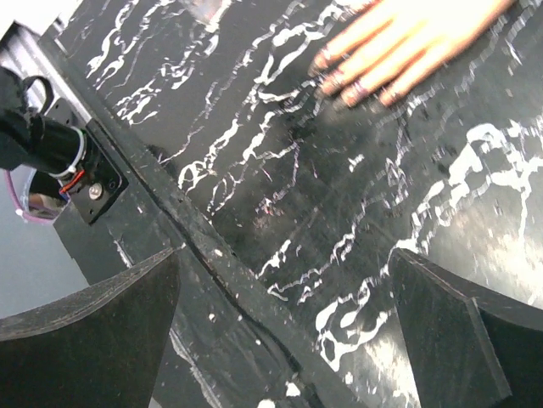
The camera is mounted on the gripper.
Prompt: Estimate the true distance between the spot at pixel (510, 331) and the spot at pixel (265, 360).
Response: 10.6 in.

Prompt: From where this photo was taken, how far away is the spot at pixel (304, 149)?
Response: 13.1 in.

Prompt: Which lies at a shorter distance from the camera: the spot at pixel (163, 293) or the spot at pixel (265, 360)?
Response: The spot at pixel (163, 293).

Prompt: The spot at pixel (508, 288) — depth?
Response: 9.4 in.

